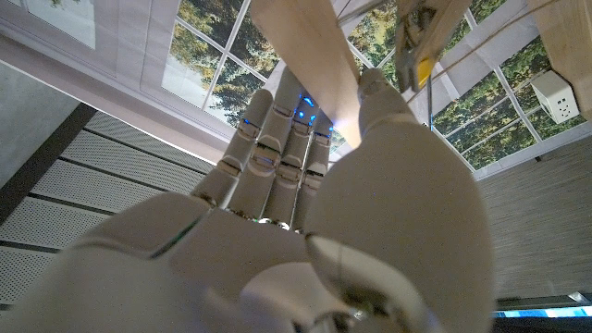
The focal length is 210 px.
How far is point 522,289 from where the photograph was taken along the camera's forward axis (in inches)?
52.19

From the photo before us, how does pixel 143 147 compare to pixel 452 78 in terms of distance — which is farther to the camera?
pixel 143 147

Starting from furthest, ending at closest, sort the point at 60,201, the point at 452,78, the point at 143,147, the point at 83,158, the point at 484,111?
the point at 143,147 > the point at 83,158 > the point at 60,201 > the point at 484,111 > the point at 452,78

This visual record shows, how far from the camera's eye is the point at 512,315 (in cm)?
131.4

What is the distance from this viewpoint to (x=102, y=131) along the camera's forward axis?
1.225 m

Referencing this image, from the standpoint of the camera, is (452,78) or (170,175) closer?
(452,78)

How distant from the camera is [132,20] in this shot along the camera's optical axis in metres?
0.475

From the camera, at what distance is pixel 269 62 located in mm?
537

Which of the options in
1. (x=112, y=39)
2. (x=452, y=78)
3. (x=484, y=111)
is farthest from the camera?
(x=484, y=111)

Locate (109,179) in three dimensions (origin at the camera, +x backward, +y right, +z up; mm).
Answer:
(-1148, -1061, -31)

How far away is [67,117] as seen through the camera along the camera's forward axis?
1156mm

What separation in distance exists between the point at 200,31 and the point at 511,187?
213.8cm

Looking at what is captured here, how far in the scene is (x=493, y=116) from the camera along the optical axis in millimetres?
673

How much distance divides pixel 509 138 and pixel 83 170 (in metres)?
1.948

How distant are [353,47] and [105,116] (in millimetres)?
1537

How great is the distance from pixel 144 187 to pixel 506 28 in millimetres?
1649

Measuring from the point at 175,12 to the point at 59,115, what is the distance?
45.95 inches

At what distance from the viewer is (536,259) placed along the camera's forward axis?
1322 mm

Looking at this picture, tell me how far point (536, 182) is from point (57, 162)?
2.921 m

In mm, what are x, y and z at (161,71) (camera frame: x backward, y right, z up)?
(-563, -378, 259)

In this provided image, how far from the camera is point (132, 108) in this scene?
25.77 inches

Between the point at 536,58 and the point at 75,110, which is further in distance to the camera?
the point at 75,110

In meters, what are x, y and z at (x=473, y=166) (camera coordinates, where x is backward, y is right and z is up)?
(-0.844, 0.713, 0.030)
